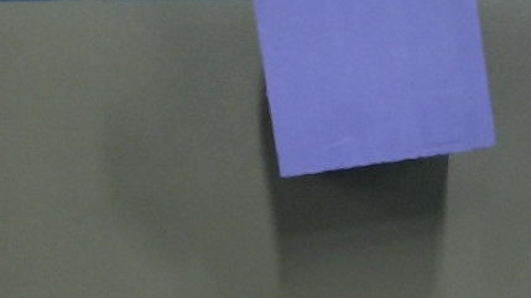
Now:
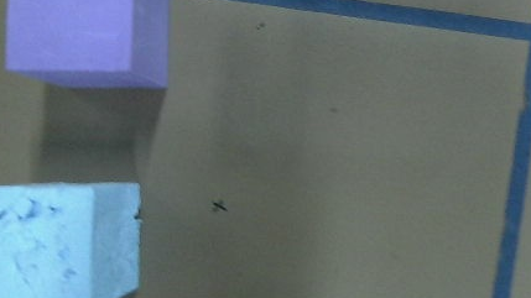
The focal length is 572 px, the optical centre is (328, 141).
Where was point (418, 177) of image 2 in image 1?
out of view
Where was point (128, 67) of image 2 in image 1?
[491, 141]
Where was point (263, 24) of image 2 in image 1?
out of view
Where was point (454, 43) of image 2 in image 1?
out of view
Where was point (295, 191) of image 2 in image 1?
out of view
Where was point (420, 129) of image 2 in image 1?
out of view
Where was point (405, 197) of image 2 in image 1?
out of view
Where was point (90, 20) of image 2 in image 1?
[413, 70]
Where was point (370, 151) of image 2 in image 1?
out of view
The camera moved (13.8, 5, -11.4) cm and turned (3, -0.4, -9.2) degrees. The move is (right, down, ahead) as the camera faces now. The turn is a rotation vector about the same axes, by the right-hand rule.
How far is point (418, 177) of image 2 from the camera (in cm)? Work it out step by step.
In image 1: out of view, so can't triangulate
Depth ≈ 32.4 cm
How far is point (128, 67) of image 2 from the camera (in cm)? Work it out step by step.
In image 1: (491, 141)
Lens distortion: small
Corrected for the turn = (491, 141) rotated by (-3, 0.4, 9.2) degrees = (491, 197)
Disparity in x = 491 - 128 = 363 px
Pixels from centre = 491 - 328 = 163 px
Depth = (focal length · move right - pixels from centre · move ahead) / disparity = (572 · 13.8 - 163 · (-11.4)) / 363 = (7893.6 - (-1858.2)) / 363 = 9751.8 / 363 = 26.9 cm
